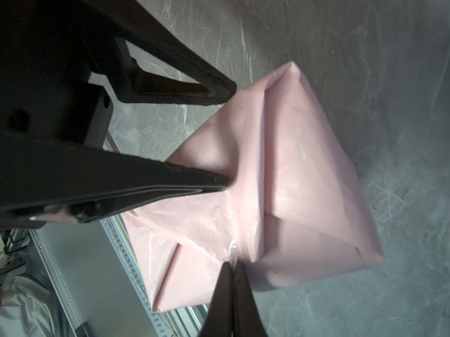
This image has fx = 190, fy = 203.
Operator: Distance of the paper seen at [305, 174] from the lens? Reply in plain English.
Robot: That's 7.1 centimetres.
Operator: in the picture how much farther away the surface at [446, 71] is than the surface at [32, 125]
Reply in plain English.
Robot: 6.2 centimetres behind.
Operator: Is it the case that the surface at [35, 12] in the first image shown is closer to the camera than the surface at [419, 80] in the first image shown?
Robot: Yes
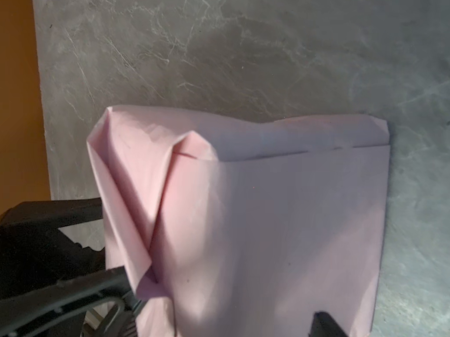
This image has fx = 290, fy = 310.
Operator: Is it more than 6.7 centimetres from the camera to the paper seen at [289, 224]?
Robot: Yes
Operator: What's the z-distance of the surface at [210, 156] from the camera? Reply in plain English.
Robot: The depth is 8.0 centimetres.
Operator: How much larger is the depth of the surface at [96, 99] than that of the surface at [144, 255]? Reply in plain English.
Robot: The surface at [96, 99] is 32.2 centimetres farther back.
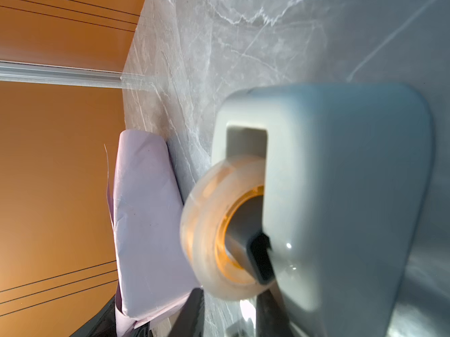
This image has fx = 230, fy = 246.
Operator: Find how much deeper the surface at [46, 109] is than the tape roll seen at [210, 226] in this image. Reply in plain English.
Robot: About 66.3 centimetres.
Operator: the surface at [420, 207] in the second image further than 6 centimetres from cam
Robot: Yes
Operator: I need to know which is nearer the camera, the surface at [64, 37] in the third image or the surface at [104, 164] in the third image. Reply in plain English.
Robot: The surface at [64, 37] in the third image sits closer.
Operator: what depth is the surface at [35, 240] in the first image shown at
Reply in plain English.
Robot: Close to 65.2 centimetres.
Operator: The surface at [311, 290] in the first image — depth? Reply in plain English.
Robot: 21.6 centimetres, roughly.
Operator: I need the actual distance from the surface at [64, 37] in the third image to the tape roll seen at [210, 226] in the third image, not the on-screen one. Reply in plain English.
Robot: Estimated: 66.2 centimetres.
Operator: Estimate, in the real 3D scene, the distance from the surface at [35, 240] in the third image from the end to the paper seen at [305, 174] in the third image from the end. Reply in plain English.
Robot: They're about 89.6 centimetres apart.
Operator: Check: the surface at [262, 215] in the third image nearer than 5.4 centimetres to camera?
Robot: No
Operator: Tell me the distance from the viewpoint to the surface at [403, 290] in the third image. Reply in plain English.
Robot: Depth: 7.8 centimetres.
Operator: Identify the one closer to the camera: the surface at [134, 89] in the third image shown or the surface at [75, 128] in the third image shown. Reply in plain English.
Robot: I'd say the surface at [134, 89] in the third image shown.
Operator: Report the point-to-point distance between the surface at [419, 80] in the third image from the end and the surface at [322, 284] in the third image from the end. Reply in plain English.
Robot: Best guess: 20.2 centimetres.
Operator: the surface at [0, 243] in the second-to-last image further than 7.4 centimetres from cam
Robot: Yes
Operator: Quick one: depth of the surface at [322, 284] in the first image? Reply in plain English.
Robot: It's roughly 20.9 centimetres from the lens.
